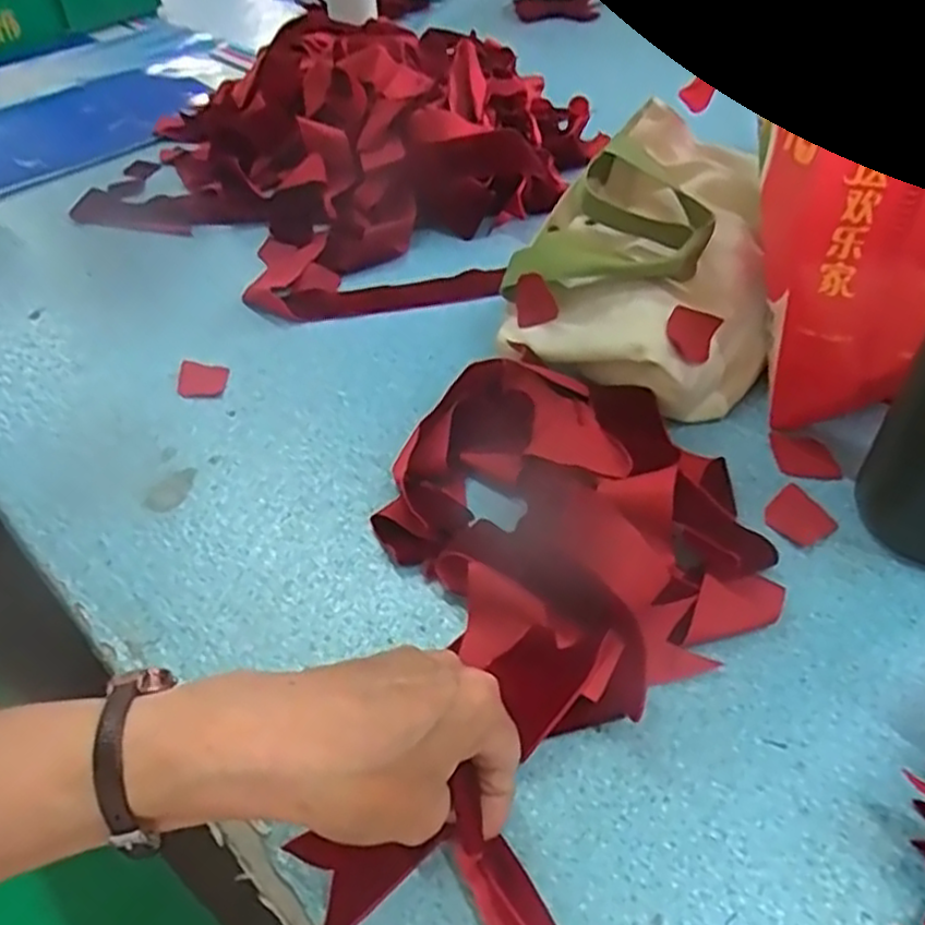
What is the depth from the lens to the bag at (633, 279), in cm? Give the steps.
Opposite edges: (664, 103), (664, 415)
Actual span across the view ≈ 21.8 cm
Apparent span = 415 - 103 = 312 px
Focal length ≈ 760 px
Distance = focal length × actual span / apparent span = 760 × 21.8 / 312 = 53.1 cm
